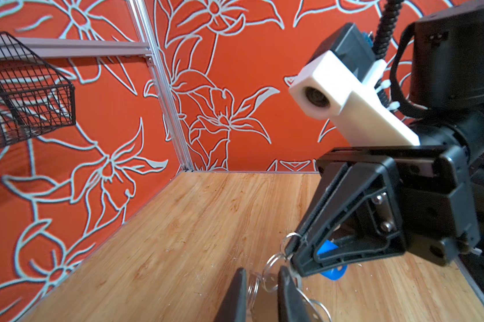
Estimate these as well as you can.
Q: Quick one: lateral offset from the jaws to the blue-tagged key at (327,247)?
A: Right 48mm
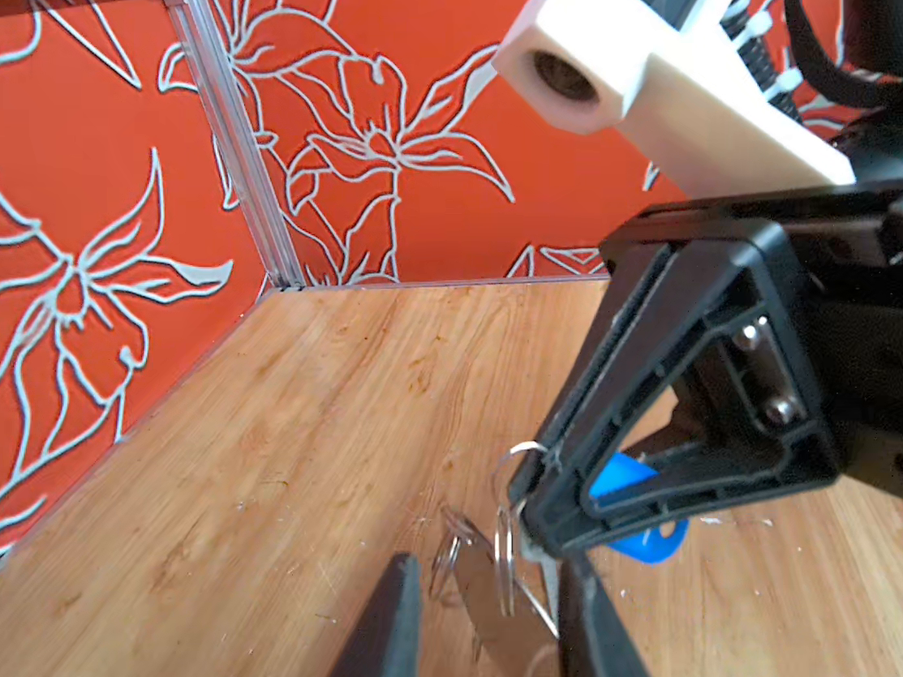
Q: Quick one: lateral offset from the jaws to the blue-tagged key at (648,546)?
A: Right 45mm
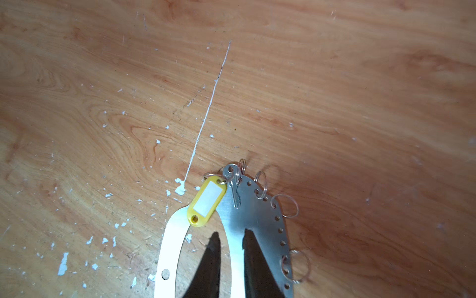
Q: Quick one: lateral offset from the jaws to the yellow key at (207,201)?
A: Left 22mm
